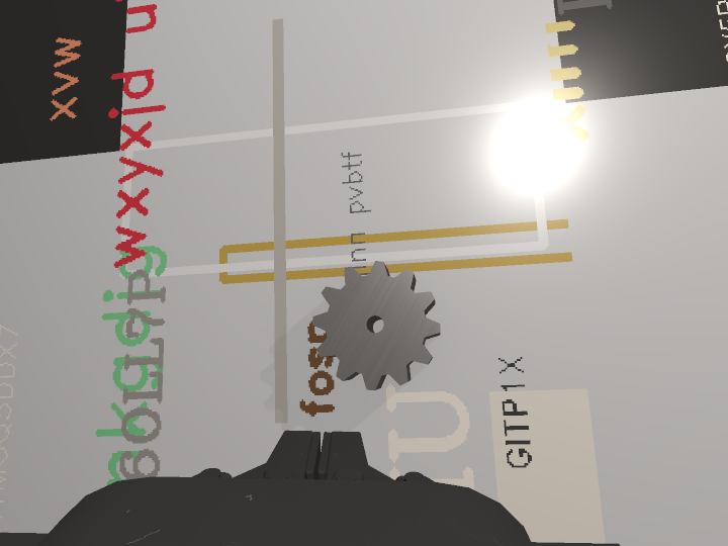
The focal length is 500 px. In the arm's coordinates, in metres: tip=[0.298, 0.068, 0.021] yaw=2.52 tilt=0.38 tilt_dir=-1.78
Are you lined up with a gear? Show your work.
Gear: at (361, 316)
Spot straight below the gripper: (358, 425)
Gap right in the image ~ 0.003 m
Gap up in the image ~ 0.042 m
Image right, in the arm's axes = (cos(yaw), sin(yaw)) = (cos(2.52), sin(2.52)) = (-0.813, 0.582)
Image up, in the arm's axes = (-sin(yaw), cos(yaw)) = (-0.582, -0.813)
Move = gap right * image right + gap up * image up = 0.003 * (-0.813, 0.582) + 0.042 * (-0.582, -0.813) = (-0.027, -0.032) m
New position = tip + move = (0.298, 0.068) + (-0.027, -0.032) = (0.271, 0.036) m
Distance to move = sqrt((-0.027)**2 + (-0.032)**2) = 0.042 m
Lined up (within 0.02 m)? 0.042 >= 0.02, so no
